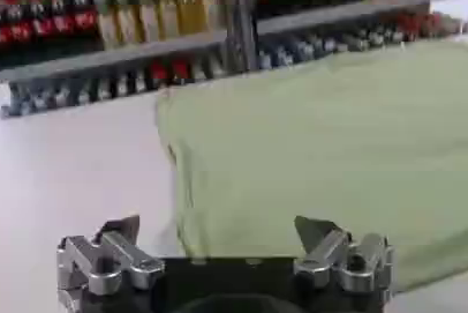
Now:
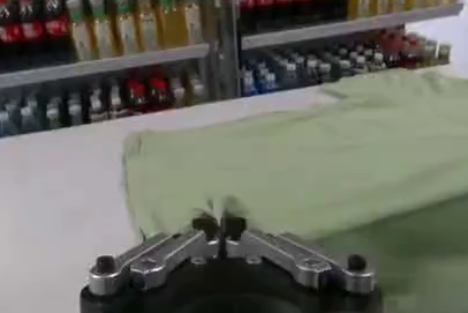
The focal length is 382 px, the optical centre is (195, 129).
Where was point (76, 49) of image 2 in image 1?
[103, 38]
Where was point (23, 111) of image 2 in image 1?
[57, 98]
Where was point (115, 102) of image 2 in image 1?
[140, 87]
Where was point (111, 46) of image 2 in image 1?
[135, 35]
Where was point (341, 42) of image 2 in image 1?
[361, 23]
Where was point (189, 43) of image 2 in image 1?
[208, 29]
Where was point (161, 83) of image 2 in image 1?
[183, 69]
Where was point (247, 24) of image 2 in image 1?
[262, 10]
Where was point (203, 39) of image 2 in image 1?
[221, 26]
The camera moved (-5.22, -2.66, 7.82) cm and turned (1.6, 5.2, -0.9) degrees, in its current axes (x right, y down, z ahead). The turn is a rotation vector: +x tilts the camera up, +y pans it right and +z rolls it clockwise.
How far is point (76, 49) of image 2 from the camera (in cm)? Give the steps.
In image 1: (103, 38)
Lens distortion: small
Without the rotation = (103, 38) rotated by (-1.6, -5.2, 0.9) degrees = (68, 45)
Disparity in x = 68 - 76 = -8 px, too small to triangulate
Depth: about 122.2 cm
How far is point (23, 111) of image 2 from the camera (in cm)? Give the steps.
In image 1: (57, 98)
Lens distortion: small
Without the rotation = (57, 98) rotated by (-1.6, -5.2, 0.9) degrees = (17, 105)
Disparity in x = 17 - 23 = -6 px, too small to triangulate
Depth: about 124.9 cm
